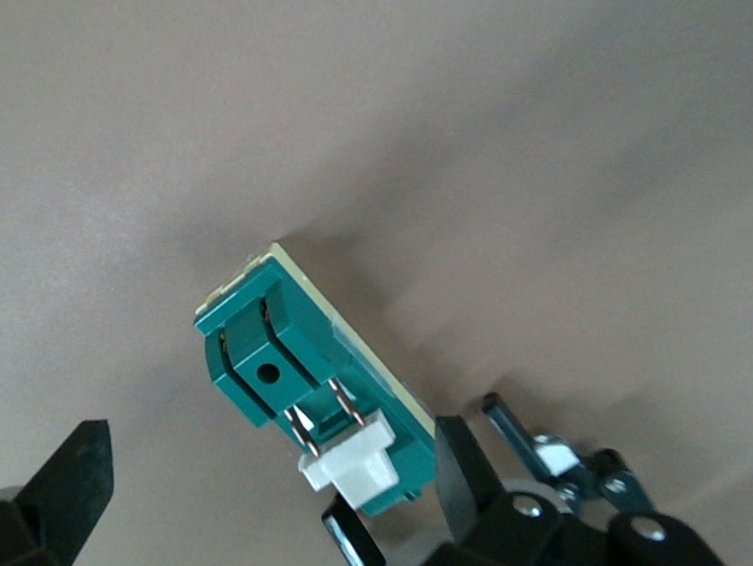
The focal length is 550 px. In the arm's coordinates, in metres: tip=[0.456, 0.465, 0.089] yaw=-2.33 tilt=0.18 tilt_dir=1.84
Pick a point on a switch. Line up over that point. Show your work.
Switch: pixel (303, 381)
Going straight down, the gripper lands at: (290, 359)
Error right in the picture ≈ 0.005 m
Error up in the picture ≈ -0.009 m
Picture right, in the arm's axes = (cos(yaw), sin(yaw)) = (cos(-2.33), sin(-2.33)) = (-0.688, -0.725)
Picture up, in the arm's axes = (-sin(yaw), cos(yaw)) = (0.725, -0.688)
Move = error right × picture right + error up × picture up = 0.005 × (-0.688, -0.725) + (-0.009) × (0.725, -0.688) = (-0.010, 0.003) m
Goal = tip + move = (0.456, 0.465) + (-0.010, 0.003) = (0.446, 0.468) m
Length of the move = √((-0.010)² + 0.003²) = 0.010 m
Lined up already (within 0.02 m)? 0.010 < 0.02, so yes
